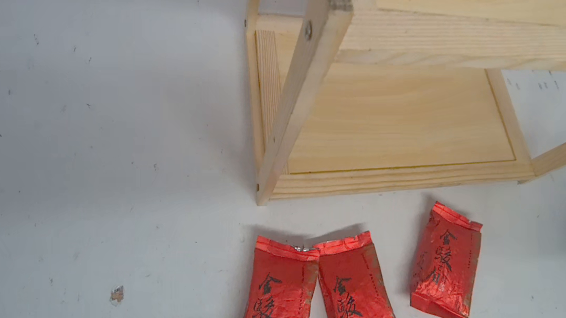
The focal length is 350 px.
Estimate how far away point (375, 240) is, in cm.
33.7
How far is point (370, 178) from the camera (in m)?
0.33
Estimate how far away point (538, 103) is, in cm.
46.2
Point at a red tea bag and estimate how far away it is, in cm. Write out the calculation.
Location: (445, 267)
Endpoints: (415, 259), (476, 269)
Apparent size = sqrt((476 - 415)^2 + (269 - 259)^2) = 62 px
Actual size ≈ 5.5 cm
Depth = focal length * actual size / apparent size = 350 * 5.5 / 62 = 31.0 cm
